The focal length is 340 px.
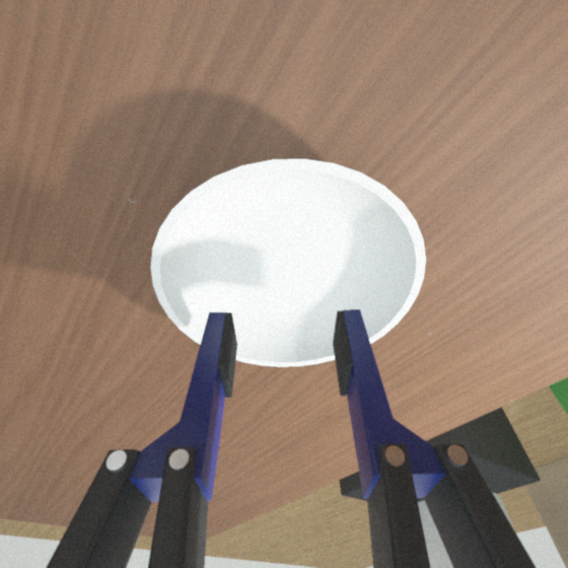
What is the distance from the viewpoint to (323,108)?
0.330 feet

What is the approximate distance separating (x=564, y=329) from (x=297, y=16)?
18.8cm

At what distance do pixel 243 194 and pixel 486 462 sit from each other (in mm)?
1354

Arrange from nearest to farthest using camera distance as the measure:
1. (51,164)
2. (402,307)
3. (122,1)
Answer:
(122,1), (51,164), (402,307)

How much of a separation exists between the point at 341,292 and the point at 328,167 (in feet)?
0.212

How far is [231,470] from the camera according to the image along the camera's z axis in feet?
0.951

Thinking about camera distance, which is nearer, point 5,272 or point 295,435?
point 5,272

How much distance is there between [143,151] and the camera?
108 millimetres

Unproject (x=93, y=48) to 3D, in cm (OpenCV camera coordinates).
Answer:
(-5.0, -6.2, 8.9)

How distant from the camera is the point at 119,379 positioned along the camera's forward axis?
0.194 meters

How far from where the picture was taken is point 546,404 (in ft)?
5.609

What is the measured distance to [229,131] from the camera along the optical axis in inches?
4.11

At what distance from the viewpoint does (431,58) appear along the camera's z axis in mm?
93

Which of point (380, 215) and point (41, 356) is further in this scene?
point (41, 356)

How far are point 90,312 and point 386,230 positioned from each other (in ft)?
0.441

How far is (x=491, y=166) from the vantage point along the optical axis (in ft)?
0.375

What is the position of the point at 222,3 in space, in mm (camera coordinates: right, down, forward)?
(-15, -69, 84)
